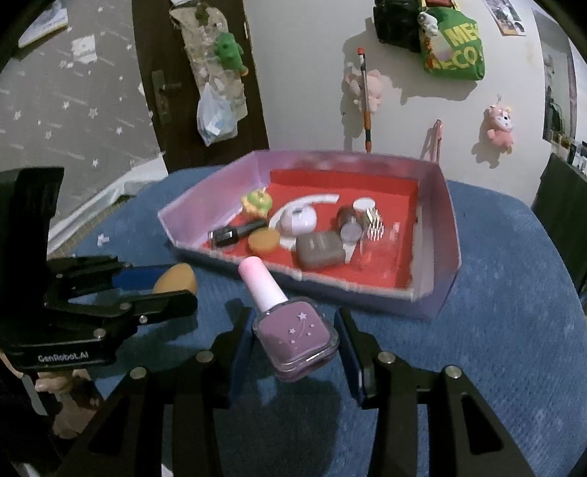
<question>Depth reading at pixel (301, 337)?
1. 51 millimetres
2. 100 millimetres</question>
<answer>2</answer>
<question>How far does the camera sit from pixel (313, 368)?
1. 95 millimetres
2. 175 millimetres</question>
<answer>1</answer>
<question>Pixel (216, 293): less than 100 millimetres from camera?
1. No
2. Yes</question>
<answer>1</answer>
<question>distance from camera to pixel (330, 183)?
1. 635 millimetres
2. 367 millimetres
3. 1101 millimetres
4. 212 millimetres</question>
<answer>2</answer>
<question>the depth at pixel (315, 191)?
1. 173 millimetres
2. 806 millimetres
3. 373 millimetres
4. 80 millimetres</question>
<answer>3</answer>
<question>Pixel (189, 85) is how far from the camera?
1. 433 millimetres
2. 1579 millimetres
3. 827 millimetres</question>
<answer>3</answer>
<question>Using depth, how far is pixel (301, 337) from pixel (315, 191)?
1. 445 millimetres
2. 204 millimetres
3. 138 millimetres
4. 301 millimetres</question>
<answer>4</answer>
